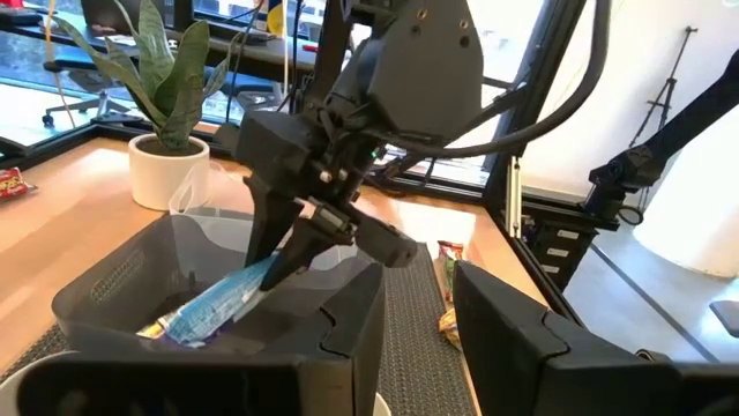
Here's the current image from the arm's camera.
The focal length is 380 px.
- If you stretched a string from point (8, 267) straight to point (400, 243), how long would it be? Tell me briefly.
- Between point (8, 267) and point (400, 243), the distance is 377 mm.
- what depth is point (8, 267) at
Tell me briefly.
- The camera's distance to point (8, 267) comes out to 348 mm.
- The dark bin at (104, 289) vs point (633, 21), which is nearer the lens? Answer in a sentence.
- Of the dark bin at (104, 289) and point (633, 21), the shallower in depth is the dark bin at (104, 289).
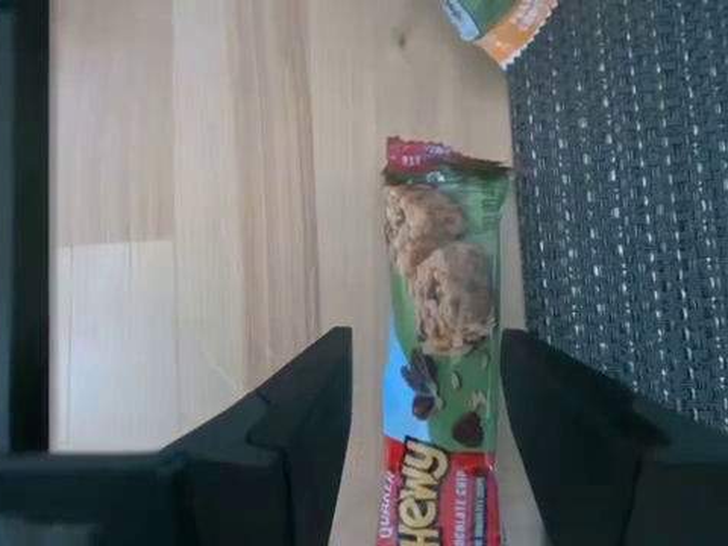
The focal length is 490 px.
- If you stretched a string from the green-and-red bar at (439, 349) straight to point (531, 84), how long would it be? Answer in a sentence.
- Between the green-and-red bar at (439, 349) and point (531, 84), the distance is 81 mm.
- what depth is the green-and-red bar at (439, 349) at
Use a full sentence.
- The camera's distance to the green-and-red bar at (439, 349) comes out to 118 mm.
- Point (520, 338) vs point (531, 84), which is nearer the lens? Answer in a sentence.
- Of point (520, 338) and point (531, 84), the shallower in depth is point (520, 338).
